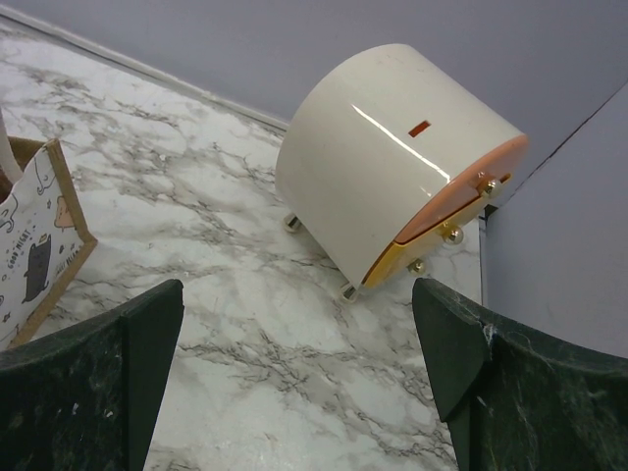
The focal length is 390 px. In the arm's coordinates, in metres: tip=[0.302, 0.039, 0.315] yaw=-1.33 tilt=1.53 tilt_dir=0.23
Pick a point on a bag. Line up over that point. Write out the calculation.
Bag: pixel (39, 245)
Spot straight below the gripper: (223, 433)
Gap right in the picture ≈ -0.190 m
Gap up in the picture ≈ 0.132 m
Picture right, in the arm's axes = (cos(yaw), sin(yaw)) = (cos(-1.33), sin(-1.33)) = (0.238, -0.971)
Picture up, in the arm's axes = (-sin(yaw), cos(yaw)) = (0.971, 0.238)
Move = gap right × picture right + gap up × picture up = -0.190 × (0.238, -0.971) + 0.132 × (0.971, 0.238) = (0.083, 0.216) m
Target = tip + move = (0.302, 0.039) + (0.083, 0.216) = (0.385, 0.255) m
Length of the move = √(0.083² + 0.216²) = 0.231 m
Lined up already (within 0.02 m)? 0.231 ≥ 0.02, so no
